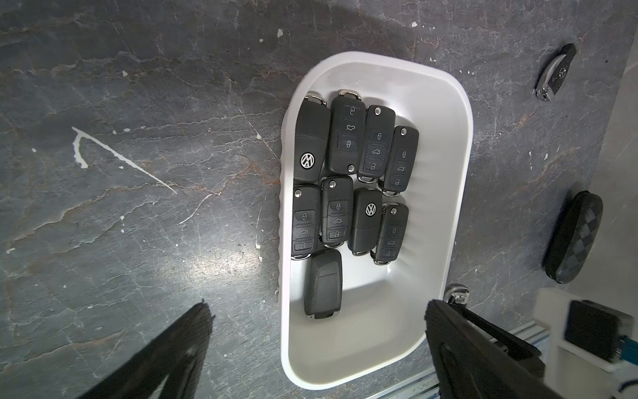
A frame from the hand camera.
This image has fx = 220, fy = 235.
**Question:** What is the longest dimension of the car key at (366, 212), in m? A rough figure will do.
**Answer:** Roughly 0.07 m.

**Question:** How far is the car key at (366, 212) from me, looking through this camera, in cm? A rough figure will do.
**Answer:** Estimated at 22 cm.

